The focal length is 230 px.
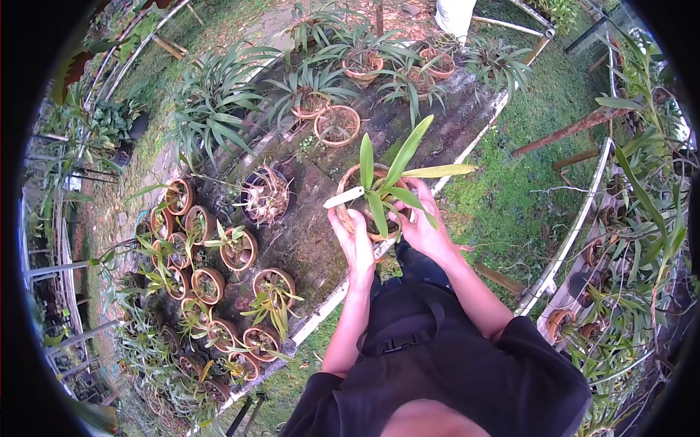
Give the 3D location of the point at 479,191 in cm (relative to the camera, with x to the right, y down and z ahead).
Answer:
(78.8, -21.8, 136.7)

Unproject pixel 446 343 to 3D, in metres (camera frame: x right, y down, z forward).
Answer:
(0.126, 0.180, 0.286)

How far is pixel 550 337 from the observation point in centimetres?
66.1

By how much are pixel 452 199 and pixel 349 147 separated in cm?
88.9

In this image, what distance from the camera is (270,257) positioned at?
0.75 metres

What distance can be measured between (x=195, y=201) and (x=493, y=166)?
1.72m

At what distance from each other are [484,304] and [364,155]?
319 millimetres

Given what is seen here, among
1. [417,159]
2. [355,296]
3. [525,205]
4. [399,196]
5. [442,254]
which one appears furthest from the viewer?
[525,205]

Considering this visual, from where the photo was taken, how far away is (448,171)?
0.35 meters

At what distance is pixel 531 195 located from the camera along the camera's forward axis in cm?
133.0

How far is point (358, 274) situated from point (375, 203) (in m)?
0.14

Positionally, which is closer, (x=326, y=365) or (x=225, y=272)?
(x=326, y=365)

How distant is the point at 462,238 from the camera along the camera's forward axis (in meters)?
1.39

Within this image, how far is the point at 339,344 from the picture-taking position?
1.259 feet

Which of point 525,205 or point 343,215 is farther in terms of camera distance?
point 525,205

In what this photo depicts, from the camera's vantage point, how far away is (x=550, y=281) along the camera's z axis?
2.401 feet

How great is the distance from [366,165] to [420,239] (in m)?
0.15

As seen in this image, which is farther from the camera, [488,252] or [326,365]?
[488,252]

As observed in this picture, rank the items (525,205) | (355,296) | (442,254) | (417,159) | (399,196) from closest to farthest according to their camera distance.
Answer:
(399,196)
(442,254)
(355,296)
(417,159)
(525,205)

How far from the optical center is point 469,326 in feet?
1.08

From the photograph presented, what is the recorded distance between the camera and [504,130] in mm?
1286

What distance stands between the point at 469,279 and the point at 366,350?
21.3 centimetres

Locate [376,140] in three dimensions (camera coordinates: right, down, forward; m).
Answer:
(0.048, -0.297, 0.760)
